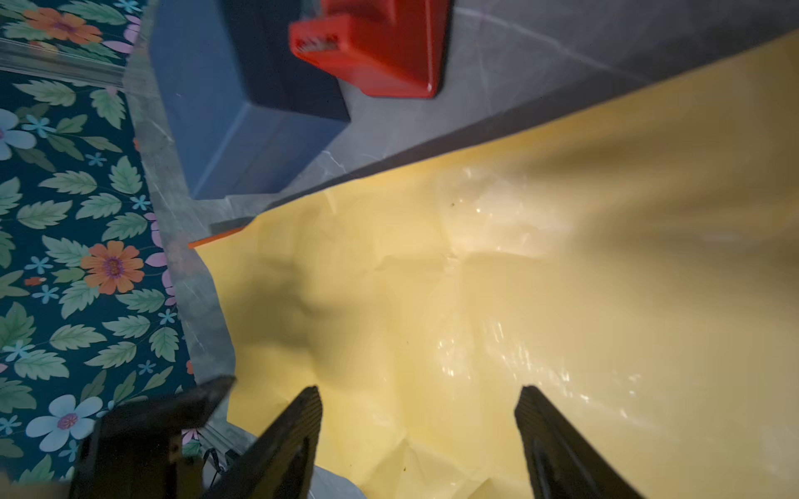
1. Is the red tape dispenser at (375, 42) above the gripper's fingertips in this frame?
yes
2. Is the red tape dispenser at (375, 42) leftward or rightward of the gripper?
left
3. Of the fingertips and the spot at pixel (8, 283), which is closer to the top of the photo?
the spot at pixel (8, 283)
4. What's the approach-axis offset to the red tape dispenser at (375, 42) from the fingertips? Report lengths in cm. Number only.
9.0
